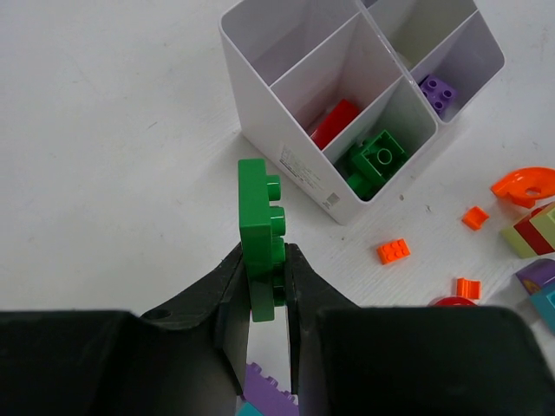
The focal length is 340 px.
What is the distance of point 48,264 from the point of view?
0.294 metres

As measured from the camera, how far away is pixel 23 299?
28.5cm

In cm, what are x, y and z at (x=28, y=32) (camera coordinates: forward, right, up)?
(36.5, -27.3, 19.6)

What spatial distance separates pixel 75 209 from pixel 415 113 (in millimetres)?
309

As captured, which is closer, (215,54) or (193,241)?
(193,241)

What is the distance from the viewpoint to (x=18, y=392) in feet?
0.096

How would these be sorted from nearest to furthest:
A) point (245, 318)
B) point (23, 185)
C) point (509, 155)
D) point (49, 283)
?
point (245, 318) < point (49, 283) < point (23, 185) < point (509, 155)

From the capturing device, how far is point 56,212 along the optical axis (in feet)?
1.009

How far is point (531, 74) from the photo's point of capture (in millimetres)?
368

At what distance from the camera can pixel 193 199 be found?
31.5cm

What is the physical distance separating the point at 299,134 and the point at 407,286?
0.549ft

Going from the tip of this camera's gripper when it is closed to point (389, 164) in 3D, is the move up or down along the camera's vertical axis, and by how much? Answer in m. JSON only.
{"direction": "up", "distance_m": 0.056}

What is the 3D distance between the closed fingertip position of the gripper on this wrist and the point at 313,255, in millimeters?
159

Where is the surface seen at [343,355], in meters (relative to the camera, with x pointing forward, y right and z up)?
(0.031, 0.006, -0.013)

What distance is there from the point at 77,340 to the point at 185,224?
0.931 ft

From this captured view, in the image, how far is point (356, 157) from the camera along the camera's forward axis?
272 mm

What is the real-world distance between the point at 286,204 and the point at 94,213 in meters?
0.176

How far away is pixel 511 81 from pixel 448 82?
0.090 m

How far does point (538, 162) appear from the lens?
0.337 metres

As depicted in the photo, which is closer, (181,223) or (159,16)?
(181,223)

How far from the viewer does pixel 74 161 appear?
32.3 cm

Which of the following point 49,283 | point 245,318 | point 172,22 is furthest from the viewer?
point 172,22

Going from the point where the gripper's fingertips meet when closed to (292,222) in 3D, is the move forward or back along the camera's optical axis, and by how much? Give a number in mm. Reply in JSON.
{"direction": "forward", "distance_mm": 162}

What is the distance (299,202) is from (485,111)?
0.730 feet

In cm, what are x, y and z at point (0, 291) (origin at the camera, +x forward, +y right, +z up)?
(28.6, -23.8, -6.7)

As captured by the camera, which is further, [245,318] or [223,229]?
[223,229]

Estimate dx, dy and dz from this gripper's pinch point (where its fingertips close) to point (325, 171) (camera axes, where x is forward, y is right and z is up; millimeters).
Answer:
(93, 38, 46)
